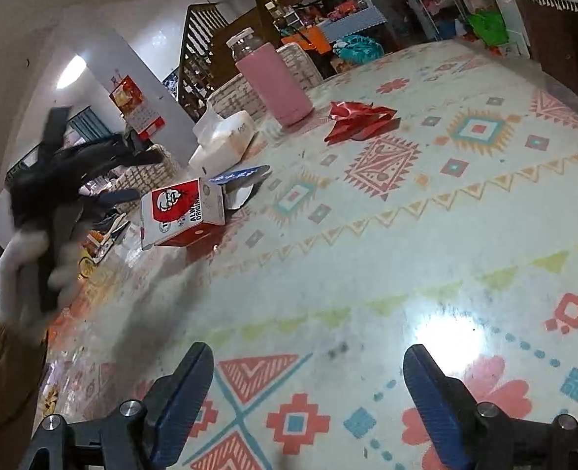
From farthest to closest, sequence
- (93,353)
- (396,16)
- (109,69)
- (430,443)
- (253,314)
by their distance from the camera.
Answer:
(396,16) → (109,69) → (93,353) → (253,314) → (430,443)

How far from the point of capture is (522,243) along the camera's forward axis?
0.123 metres

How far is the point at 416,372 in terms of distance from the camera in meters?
0.092

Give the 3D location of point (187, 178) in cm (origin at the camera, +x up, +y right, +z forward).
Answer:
(14.1, -24.8, 70.6)

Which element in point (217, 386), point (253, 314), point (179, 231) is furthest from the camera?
point (179, 231)

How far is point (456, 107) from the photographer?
0.250m

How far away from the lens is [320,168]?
31.1 cm

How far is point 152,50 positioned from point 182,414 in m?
5.856

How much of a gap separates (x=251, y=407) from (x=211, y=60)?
471.1 centimetres

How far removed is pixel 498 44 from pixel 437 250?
3023 mm

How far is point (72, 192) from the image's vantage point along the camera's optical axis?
0.232 metres

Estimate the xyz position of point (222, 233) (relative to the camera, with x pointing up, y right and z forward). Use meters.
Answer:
(0.003, -0.077, 0.343)

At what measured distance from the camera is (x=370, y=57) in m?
2.081

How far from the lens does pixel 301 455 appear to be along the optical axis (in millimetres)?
115

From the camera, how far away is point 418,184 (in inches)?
8.00

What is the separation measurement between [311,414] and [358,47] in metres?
2.580

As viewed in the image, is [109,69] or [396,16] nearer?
[109,69]

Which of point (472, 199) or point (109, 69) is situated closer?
point (472, 199)

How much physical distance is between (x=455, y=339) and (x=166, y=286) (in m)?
0.318

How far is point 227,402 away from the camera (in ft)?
0.541

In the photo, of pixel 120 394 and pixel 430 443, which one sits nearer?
pixel 430 443

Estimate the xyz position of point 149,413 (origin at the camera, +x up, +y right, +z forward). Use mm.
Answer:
(-50, -41, 69)

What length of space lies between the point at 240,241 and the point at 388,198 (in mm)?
153
